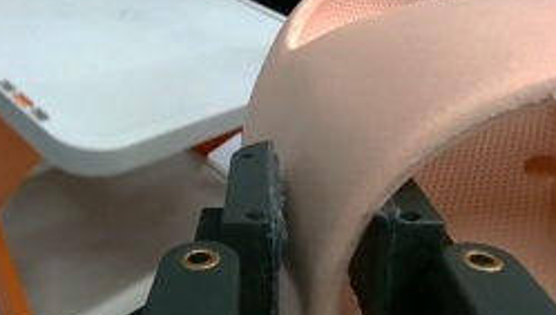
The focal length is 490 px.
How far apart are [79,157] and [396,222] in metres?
0.144

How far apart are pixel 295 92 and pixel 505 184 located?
105 mm

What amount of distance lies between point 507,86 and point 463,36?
0.056ft

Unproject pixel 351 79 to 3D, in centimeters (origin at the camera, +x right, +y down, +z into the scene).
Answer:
(1.4, -1.5, 9.3)

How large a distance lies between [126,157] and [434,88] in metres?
0.140

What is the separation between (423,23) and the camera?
0.311 feet

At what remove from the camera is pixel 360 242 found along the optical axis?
80mm

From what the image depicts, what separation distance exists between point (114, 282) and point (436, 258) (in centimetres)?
30.0

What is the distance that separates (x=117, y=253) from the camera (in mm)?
354

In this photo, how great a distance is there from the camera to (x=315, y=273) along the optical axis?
0.260ft

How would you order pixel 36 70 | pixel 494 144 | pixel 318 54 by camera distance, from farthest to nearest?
pixel 36 70, pixel 494 144, pixel 318 54

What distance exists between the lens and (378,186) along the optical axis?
7.6 cm

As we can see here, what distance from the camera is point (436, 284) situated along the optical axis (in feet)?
0.234

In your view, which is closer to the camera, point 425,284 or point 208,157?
point 425,284

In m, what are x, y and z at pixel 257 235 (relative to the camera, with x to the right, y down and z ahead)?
(-0.003, 0.012, 0.075)

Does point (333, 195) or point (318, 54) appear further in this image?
point (318, 54)

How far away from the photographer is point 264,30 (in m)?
0.348

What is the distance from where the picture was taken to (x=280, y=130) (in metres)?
0.110

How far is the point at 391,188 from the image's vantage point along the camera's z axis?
2.99 inches

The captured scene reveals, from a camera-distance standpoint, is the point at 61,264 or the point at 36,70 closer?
the point at 36,70

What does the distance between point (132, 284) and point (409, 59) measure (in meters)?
0.296

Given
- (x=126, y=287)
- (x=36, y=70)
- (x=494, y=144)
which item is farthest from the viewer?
(x=126, y=287)

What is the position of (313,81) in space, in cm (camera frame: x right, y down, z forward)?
(0.8, -1.6, 10.3)
